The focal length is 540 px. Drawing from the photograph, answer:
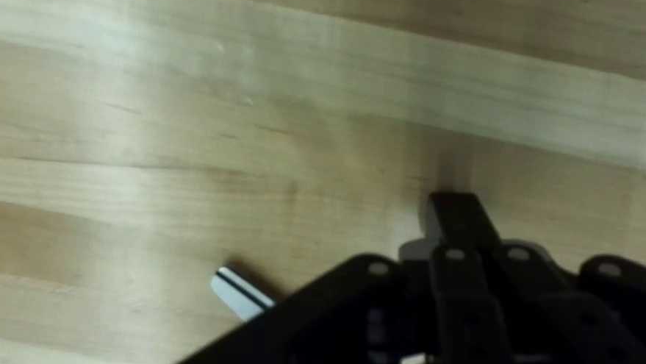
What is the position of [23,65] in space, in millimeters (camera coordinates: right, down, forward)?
(-92, -36, 172)

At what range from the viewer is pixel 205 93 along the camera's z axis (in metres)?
0.170

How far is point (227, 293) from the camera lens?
18.8cm

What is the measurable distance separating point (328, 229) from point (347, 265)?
59 mm

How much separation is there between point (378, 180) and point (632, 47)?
8.7 centimetres

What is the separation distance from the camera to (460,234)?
137 millimetres

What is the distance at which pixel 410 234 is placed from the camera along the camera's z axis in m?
0.177

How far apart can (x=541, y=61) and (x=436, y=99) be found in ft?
0.110

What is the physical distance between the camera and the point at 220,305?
7.49 inches

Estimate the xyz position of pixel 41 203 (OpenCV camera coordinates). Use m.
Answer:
(-0.092, 0.007, 0.185)

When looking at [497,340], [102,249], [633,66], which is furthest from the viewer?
[102,249]

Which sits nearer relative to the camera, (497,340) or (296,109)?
(497,340)

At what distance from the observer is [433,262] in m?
0.122

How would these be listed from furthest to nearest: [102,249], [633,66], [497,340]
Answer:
[102,249], [633,66], [497,340]

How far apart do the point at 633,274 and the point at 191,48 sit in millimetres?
134

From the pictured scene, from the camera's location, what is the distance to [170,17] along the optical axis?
16.4 centimetres

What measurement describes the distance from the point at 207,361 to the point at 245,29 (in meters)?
0.104

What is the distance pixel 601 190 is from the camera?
16.7 cm

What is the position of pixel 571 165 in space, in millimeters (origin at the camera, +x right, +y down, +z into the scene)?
(79, -5, 166)

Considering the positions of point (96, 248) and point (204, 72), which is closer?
point (204, 72)

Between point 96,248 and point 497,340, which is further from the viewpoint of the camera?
point 96,248

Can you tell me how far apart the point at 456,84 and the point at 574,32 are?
38 mm

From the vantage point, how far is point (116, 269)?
19.0 centimetres
